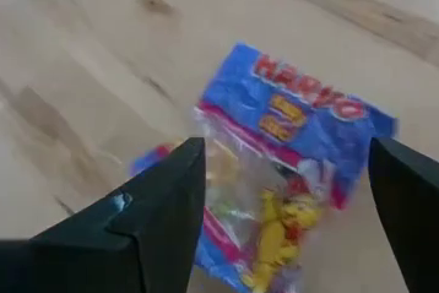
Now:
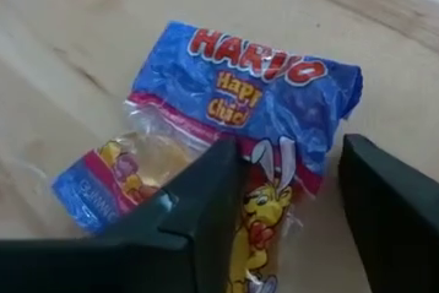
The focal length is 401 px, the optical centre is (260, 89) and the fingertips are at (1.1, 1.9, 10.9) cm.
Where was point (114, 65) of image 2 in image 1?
[177, 76]
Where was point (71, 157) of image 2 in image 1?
[141, 149]
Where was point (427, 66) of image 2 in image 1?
[437, 83]
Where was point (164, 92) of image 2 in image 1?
[227, 105]
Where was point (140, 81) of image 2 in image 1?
[208, 94]
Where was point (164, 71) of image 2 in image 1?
[229, 88]
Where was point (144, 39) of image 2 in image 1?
[202, 56]
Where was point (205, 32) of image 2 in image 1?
[266, 58]
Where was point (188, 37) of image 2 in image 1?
[252, 60]
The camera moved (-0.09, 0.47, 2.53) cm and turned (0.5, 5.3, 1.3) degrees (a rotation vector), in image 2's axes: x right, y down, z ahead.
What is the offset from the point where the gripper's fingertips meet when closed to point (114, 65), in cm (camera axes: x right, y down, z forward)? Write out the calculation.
Same point in image 1: (177, 76)
Lens distortion: small
Without the rotation = (177, 76) rotated by (-0.5, -5.3, -1.3) degrees = (137, 82)
Disparity in x = 137 - 114 = 23 px
Pixels from centre = 137 - 260 = -123 px
Depth = (focal length * move right - pixels from centre * move ahead) / disparity = (401 * (-0.09) - (-123) * 2.53) / 23 = (-36.09 - (-311.19)) / 23 = 275.1 / 23 = 12.0 cm
Right of the camera = (x - centre x) * depth / focal length = (114 - 260) * 12.0 / 401 = -4.4 cm
Down from the camera = (y - centre y) * depth / focal length = (65 - 89) * 12.0 / 401 = -0.7 cm
From the fingertips = (right, down, depth) - fingertips = (-4.4, -0.7, 12.0) - (1.1, 1.9, 10.9) = (-5.5, -2.6, 1.1) cm
Between the fingers? no
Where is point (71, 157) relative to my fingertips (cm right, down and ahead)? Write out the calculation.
Same point in image 1: (141, 149)
Lens distortion: small
Without the rotation = (141, 149) rotated by (-0.5, -5.3, -1.3) degrees = (101, 158)
Disparity in x = 101 - 71 = 30 px
Pixels from centre = 101 - 260 = -159 px
Depth = (focal length * move right - pixels from centre * move ahead) / disparity = (401 * (-0.09) - (-159) * 2.53) / 30 = (-36.09 - (-402.27)) / 30 = 366.18 / 30 = 12.2 cm
Right of the camera = (x - centre x) * depth / focal length = (71 - 260) * 12.2 / 401 = -5.8 cm
Down from the camera = (y - centre y) * depth / focal length = (157 - 89) * 12.2 / 401 = 2.1 cm
From the fingertips = (right, down, depth) - fingertips = (-5.8, 2.1, 12.2) - (1.1, 1.9, 10.9) = (-6.9, 0.2, 1.3) cm
Between the fingers? no
